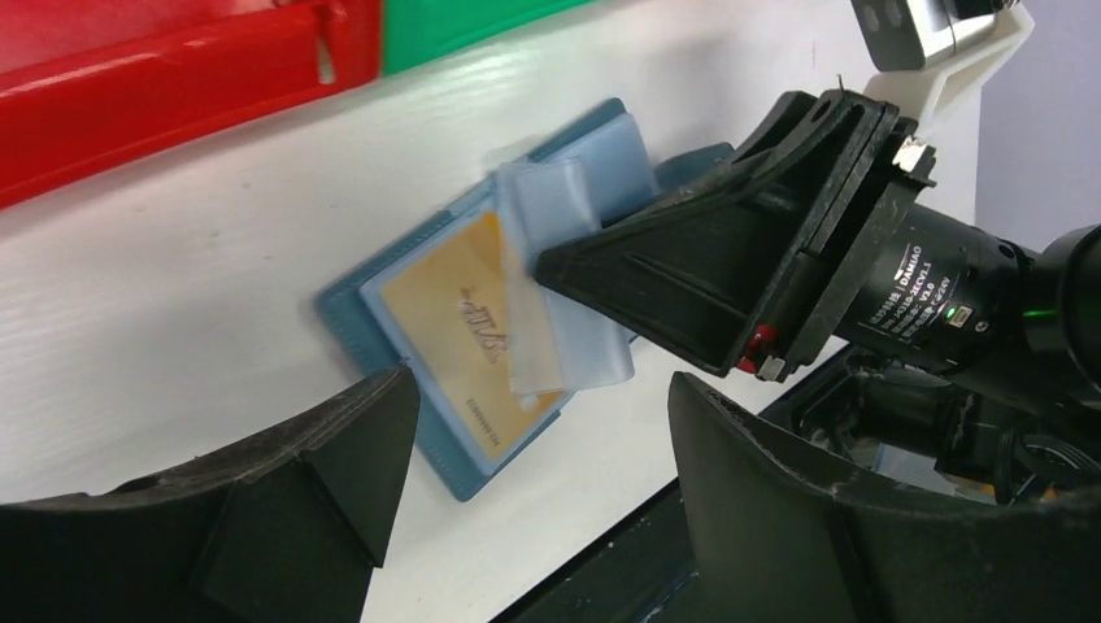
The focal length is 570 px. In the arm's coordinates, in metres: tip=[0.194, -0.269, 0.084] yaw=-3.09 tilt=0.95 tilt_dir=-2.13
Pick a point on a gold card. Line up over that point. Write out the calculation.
Gold card: at (445, 295)
Going straight down, the gripper lands at: (421, 337)
Gap right in the image ≈ 0.010 m
Gap up in the image ≈ 0.016 m
Image right, in the arm's axes = (cos(yaw), sin(yaw)) = (cos(-3.09), sin(-3.09)) = (-0.999, -0.052)
Image up, in the arm's axes = (-sin(yaw), cos(yaw)) = (0.052, -0.999)
Move = gap right * image right + gap up * image up = 0.010 * (-0.999, -0.052) + 0.016 * (0.052, -0.999) = (-0.009, -0.017) m
Goal = tip + move = (0.194, -0.269) + (-0.009, -0.017) = (0.185, -0.286) m
Length of the move = sqrt((-0.009)^2 + (-0.017)^2) = 0.019 m
Lined up before the move (within 0.02 m)? 0.019 < 0.02, so yes
